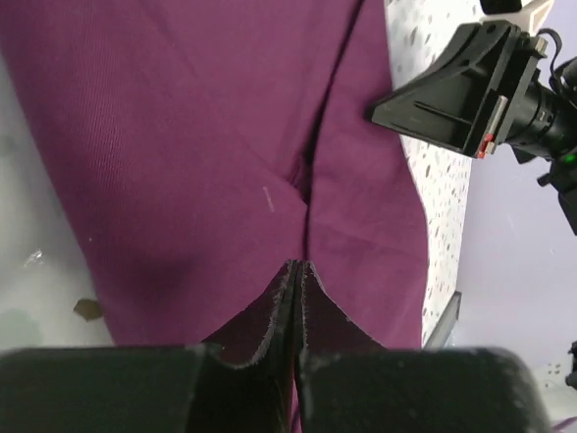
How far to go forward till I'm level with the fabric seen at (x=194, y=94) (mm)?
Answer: 69
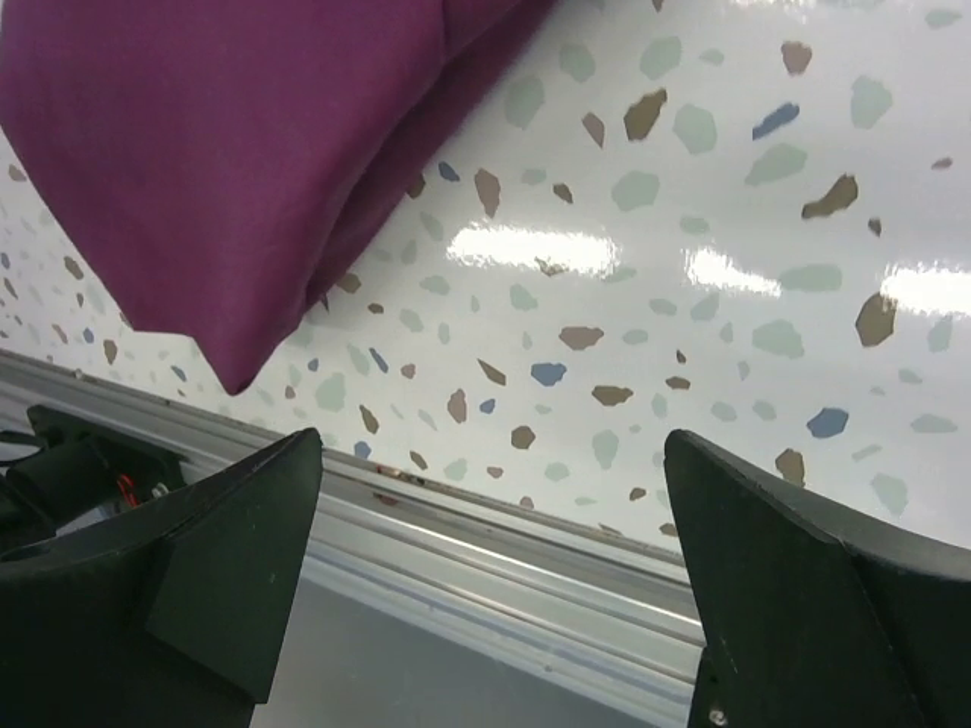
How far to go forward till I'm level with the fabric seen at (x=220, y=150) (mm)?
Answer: 138
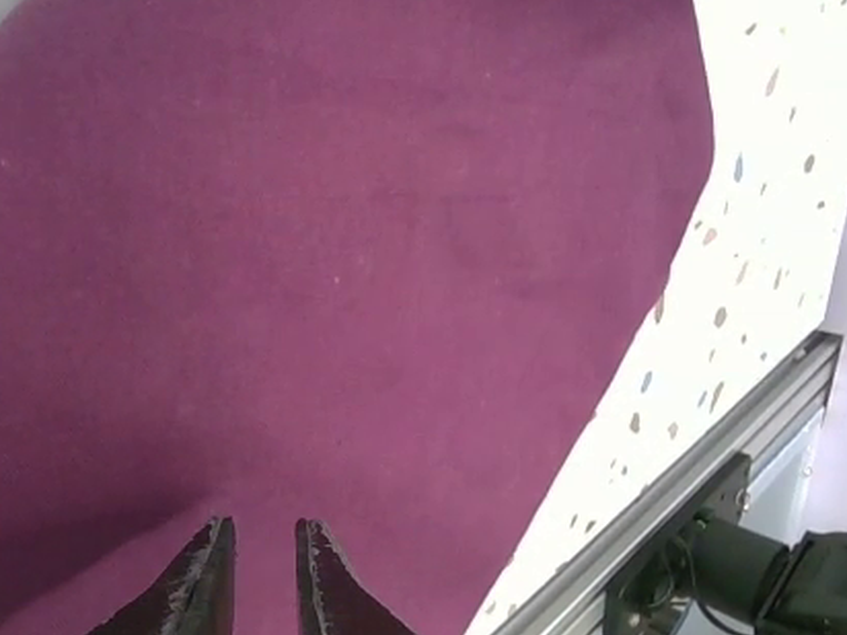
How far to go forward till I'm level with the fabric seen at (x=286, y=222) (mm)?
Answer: 52
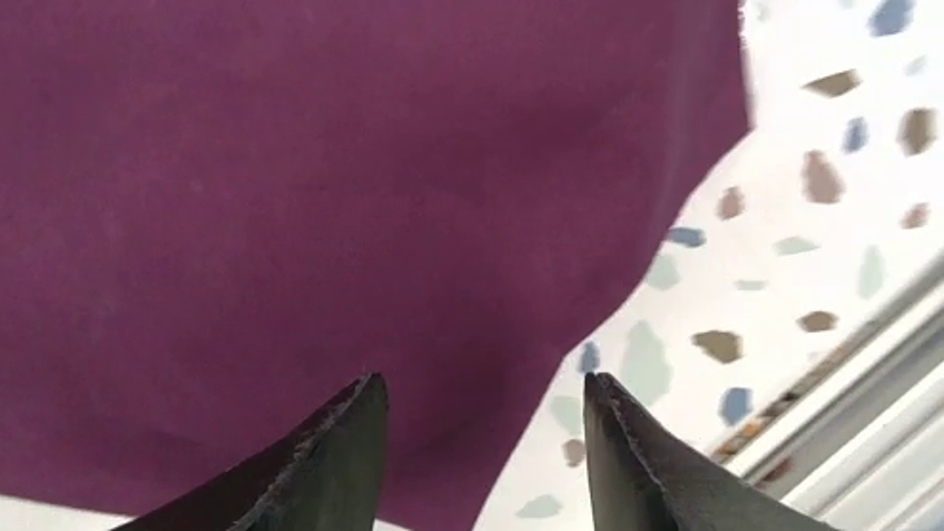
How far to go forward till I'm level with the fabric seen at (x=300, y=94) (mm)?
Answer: 53
